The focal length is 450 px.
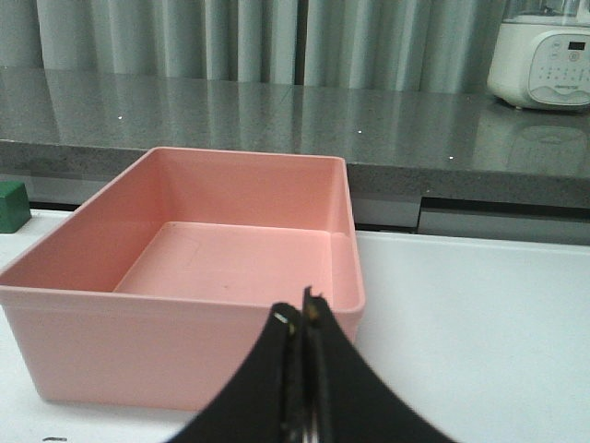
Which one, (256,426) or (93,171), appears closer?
(256,426)

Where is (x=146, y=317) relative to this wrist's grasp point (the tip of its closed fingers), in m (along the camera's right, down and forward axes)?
(-0.095, 0.035, 0.170)

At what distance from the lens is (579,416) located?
336mm

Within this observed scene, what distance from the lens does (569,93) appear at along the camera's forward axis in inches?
34.45

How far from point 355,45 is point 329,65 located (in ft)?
0.27

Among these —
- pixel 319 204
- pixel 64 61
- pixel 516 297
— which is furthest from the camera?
pixel 64 61

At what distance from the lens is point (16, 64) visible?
1206 mm

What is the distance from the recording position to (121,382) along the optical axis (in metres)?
0.32

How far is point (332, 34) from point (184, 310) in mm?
994

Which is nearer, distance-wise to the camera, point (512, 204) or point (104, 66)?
point (512, 204)

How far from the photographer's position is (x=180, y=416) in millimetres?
324

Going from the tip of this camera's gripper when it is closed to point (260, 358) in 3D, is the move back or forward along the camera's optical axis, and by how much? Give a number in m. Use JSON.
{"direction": "back", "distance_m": 0.032}

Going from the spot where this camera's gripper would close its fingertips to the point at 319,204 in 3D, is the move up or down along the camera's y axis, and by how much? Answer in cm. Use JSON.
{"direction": "up", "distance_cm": 4.0}

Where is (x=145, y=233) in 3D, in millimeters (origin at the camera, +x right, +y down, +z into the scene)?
(-171, 27, 528)

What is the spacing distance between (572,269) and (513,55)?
53.8 cm

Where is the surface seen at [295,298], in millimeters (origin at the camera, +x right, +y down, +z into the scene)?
(3, 88, 454)

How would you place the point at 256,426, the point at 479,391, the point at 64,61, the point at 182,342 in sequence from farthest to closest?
the point at 64,61 > the point at 479,391 > the point at 182,342 > the point at 256,426

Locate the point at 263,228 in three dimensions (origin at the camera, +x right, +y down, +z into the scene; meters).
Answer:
(-0.038, 0.023, 0.593)

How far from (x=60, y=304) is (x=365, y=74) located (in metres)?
1.00

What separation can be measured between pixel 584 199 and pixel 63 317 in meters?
0.58

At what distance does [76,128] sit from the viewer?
66.3 cm

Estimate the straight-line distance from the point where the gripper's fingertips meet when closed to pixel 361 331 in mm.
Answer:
315

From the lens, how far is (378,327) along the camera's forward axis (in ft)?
1.39

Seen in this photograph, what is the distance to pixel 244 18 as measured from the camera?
3.660ft

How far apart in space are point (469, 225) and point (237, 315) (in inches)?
16.43

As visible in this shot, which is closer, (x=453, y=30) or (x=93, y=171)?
(x=93, y=171)

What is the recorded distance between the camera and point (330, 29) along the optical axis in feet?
3.68
